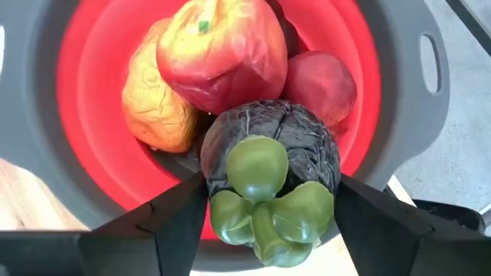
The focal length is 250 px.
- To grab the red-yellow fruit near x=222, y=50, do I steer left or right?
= left
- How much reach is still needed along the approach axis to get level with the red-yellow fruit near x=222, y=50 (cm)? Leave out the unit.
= 0.6
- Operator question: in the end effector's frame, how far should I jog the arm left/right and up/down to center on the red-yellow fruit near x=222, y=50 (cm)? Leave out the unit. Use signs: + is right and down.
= -1.9, -5.4
